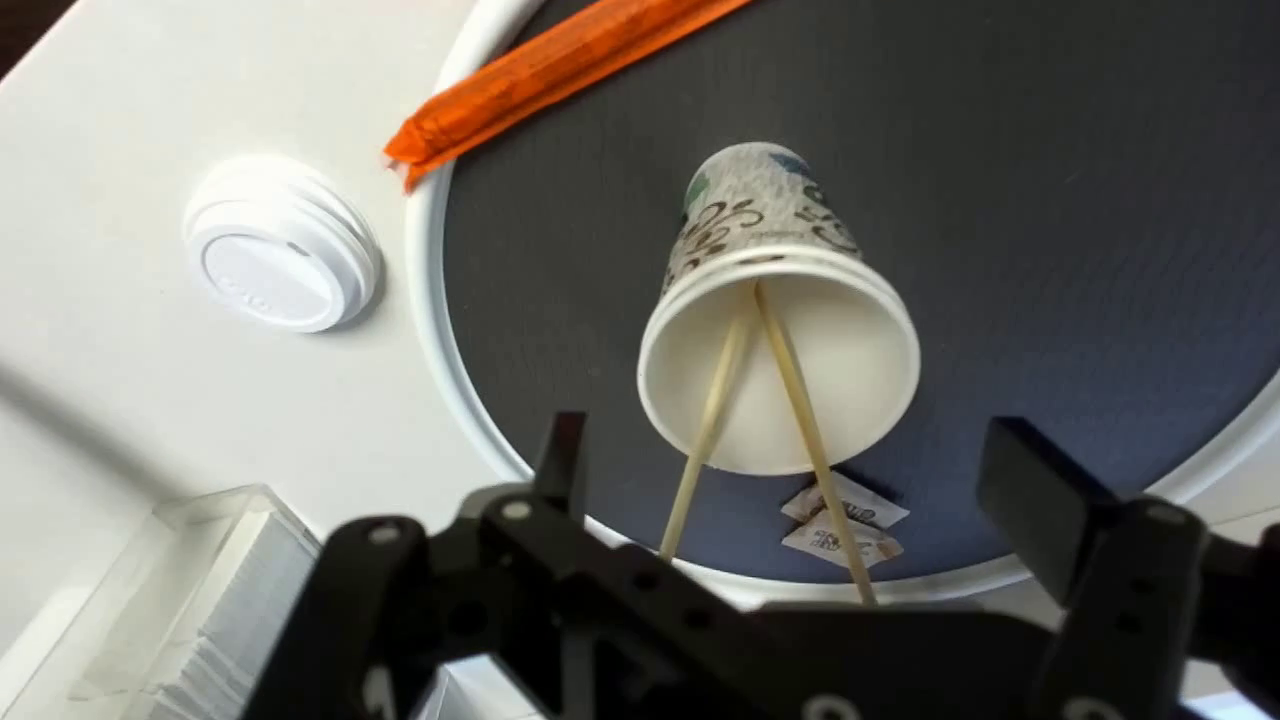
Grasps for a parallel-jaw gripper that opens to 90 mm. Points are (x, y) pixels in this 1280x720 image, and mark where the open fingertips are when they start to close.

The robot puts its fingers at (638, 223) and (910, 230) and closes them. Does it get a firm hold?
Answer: No

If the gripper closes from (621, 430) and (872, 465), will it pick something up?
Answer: Yes

